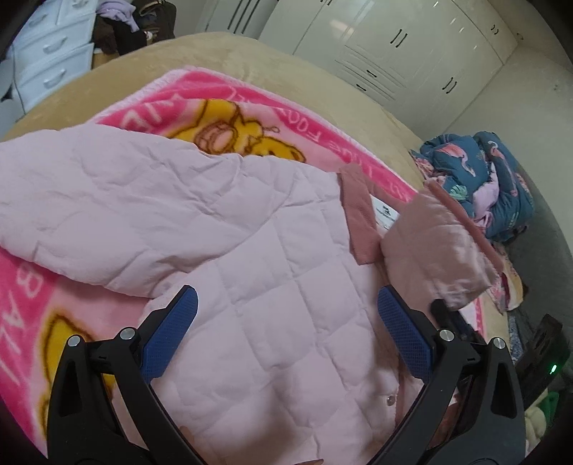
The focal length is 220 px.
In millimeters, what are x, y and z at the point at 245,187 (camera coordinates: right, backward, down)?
(-45, -244, -45)

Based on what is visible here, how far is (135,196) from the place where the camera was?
16.9cm

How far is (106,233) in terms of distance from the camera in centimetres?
13.7

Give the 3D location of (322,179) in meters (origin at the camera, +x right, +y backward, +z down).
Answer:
(0.053, -0.316, -0.071)

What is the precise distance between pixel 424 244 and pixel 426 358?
0.690 feet

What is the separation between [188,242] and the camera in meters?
0.175

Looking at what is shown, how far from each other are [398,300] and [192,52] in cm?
83.7

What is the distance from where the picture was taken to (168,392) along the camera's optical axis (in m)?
0.109

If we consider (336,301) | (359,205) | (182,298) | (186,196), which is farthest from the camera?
(359,205)

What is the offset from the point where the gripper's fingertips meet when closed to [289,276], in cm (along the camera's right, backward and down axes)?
(0.3, -8.9, 1.4)

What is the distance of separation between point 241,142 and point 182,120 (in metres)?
0.102

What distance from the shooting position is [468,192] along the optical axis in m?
0.652

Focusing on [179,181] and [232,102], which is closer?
[179,181]

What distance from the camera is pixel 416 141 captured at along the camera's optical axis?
3.959 feet

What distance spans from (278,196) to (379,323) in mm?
204

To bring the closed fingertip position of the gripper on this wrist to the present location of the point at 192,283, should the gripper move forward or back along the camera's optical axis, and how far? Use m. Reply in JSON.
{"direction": "forward", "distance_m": 0.034}

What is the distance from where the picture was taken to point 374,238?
0.303 m

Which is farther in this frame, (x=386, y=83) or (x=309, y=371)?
(x=386, y=83)

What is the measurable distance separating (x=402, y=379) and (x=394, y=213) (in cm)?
30.2

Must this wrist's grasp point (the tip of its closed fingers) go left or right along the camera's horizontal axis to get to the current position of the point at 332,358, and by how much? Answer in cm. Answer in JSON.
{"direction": "right", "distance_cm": 4.8}

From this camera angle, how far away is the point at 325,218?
284 mm

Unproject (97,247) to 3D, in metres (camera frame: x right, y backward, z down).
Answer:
(-0.150, -0.128, 0.016)

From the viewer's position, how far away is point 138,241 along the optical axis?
149 millimetres

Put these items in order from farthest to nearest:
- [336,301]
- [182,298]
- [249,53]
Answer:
[249,53]
[336,301]
[182,298]

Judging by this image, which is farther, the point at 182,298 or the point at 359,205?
the point at 359,205

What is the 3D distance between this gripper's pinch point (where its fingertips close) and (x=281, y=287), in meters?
0.081

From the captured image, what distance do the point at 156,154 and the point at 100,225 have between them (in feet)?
0.326
